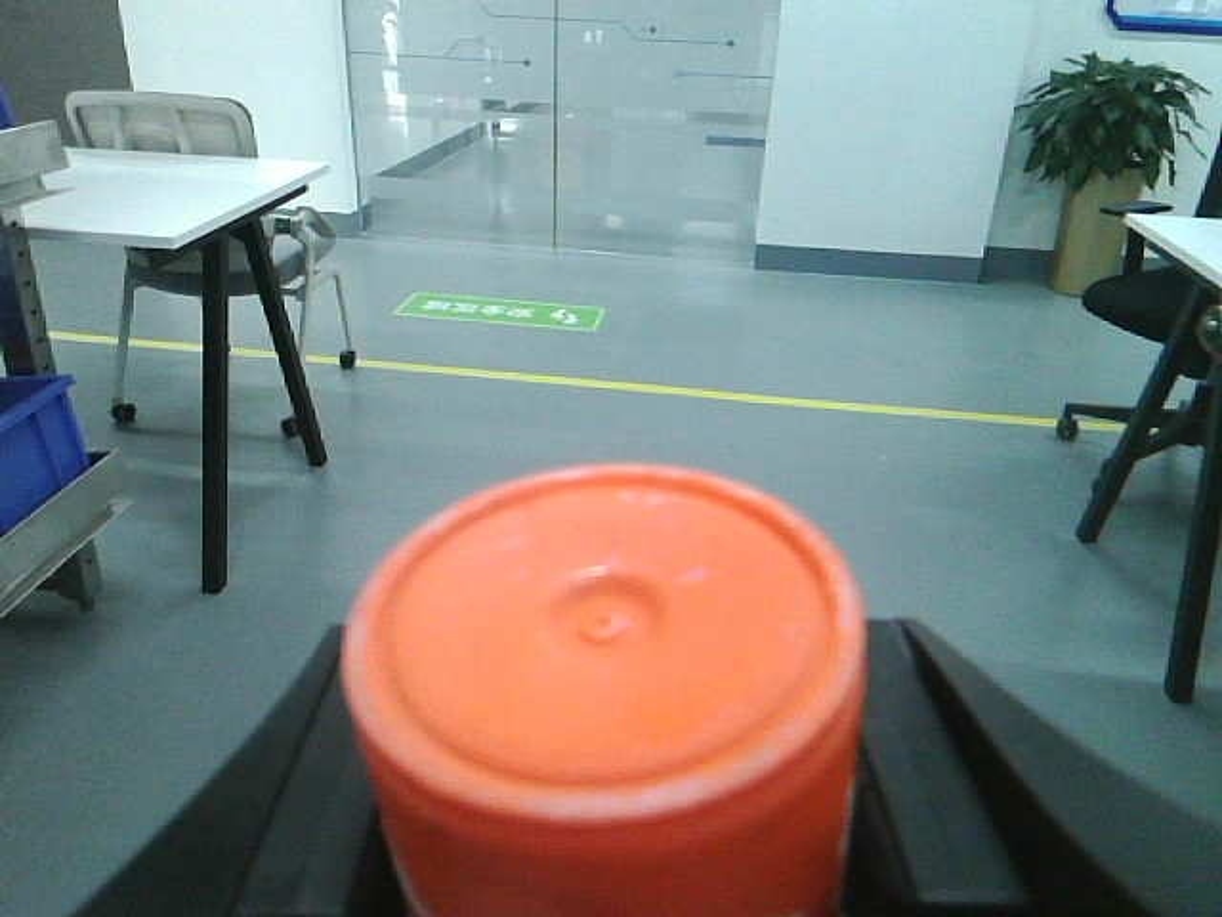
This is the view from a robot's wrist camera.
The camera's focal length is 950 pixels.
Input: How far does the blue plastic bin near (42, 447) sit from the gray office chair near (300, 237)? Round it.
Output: 104 centimeters
